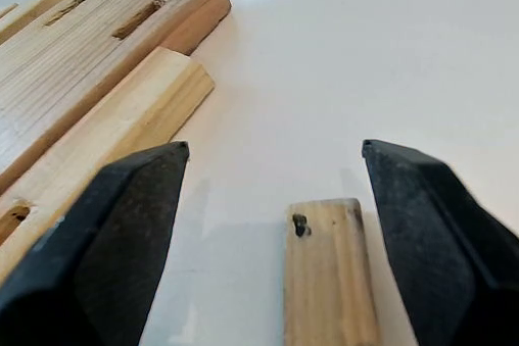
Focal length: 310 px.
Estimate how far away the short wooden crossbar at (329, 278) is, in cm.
9.0
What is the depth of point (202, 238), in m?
0.117
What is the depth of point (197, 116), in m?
0.161
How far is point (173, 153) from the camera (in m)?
0.091
